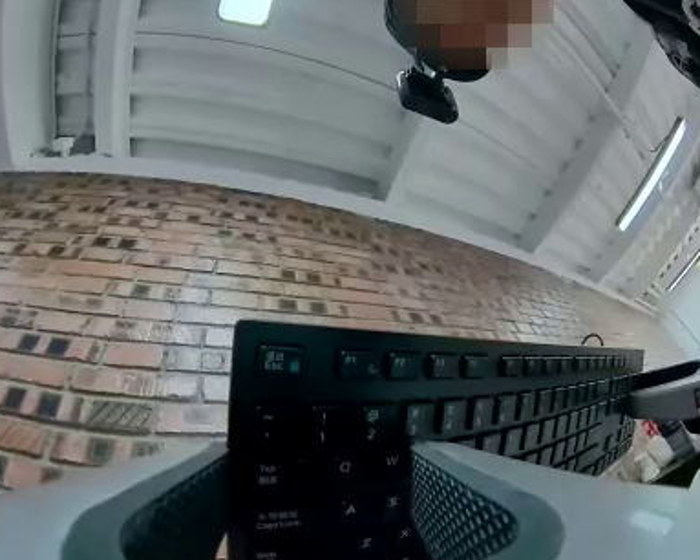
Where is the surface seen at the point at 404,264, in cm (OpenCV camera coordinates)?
(21.2, -6.2, 107.2)

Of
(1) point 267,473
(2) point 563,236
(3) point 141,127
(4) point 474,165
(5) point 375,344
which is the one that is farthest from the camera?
(2) point 563,236

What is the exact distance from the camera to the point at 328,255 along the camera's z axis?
91.9cm

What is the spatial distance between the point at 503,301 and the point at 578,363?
3.841 ft

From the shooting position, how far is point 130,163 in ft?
3.339

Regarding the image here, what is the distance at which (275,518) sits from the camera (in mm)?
70

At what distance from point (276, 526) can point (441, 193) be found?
2.072m

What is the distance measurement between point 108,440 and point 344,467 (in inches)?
17.60

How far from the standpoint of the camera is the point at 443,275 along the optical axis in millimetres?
1128

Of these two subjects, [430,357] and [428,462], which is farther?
[430,357]

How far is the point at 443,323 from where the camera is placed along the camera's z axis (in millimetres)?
850

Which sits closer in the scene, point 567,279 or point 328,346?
point 328,346

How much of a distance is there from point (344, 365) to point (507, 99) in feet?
7.069

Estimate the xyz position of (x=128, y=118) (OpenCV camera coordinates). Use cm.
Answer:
(-112.1, -88.7, 110.1)

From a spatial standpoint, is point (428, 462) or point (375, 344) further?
point (375, 344)

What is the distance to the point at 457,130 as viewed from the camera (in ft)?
5.362

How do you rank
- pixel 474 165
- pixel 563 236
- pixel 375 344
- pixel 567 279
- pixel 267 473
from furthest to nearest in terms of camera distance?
1. pixel 563 236
2. pixel 567 279
3. pixel 474 165
4. pixel 375 344
5. pixel 267 473

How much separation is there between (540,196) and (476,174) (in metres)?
0.772

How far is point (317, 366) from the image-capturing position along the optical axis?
0.086 meters

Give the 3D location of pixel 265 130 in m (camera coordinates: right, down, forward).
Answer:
(-0.441, -0.821, 1.392)

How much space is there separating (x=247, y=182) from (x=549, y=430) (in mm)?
1326

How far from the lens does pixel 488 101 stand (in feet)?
5.059

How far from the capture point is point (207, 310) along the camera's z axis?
55.9cm
